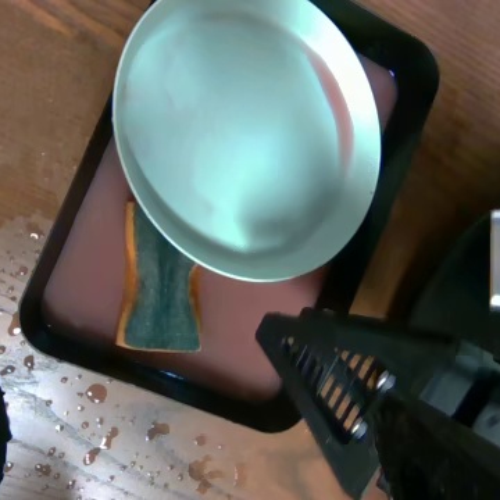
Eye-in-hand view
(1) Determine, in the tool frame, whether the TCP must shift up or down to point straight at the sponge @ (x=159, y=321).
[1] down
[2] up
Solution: [1]
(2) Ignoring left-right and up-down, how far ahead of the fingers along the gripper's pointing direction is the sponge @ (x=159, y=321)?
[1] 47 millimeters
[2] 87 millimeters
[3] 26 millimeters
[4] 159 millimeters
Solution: [4]
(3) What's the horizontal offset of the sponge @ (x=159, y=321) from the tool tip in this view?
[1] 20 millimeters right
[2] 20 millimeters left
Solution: [2]
